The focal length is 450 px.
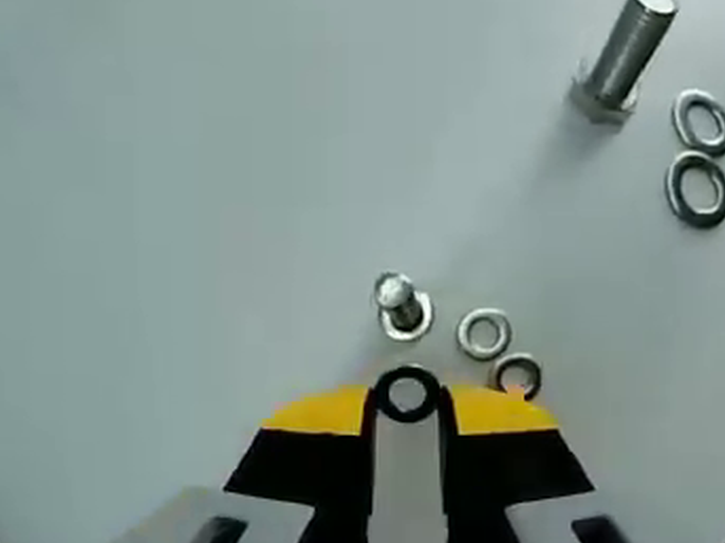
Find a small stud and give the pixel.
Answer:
(400, 303)

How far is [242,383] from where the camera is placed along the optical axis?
0.559 feet

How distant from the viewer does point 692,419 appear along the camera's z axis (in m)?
0.139

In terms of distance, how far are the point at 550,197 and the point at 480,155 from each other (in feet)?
0.110

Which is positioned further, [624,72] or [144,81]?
[144,81]

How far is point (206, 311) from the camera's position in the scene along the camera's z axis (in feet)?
0.585

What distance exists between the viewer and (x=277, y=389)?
0.168 m

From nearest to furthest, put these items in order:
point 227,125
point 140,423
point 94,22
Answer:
1. point 140,423
2. point 227,125
3. point 94,22

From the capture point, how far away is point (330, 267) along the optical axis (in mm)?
174

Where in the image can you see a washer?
(409, 398)

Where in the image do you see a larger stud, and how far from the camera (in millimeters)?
(626,53), 131 millimeters

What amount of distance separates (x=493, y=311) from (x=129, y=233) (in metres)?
0.164

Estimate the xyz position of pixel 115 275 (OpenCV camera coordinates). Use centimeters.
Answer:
(-11.6, 0.7, 18.8)

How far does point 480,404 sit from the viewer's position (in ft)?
0.327

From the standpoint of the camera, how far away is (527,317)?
0.159 m

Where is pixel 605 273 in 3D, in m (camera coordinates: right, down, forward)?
(0.094, 0.004, 0.157)

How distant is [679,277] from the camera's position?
0.151 m

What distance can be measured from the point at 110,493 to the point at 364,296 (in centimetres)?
15.6

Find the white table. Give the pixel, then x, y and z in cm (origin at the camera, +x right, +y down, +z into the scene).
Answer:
(225, 55), at (-7.4, -10.8, 20.4)

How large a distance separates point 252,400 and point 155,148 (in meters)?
0.127

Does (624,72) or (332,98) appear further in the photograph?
(332,98)
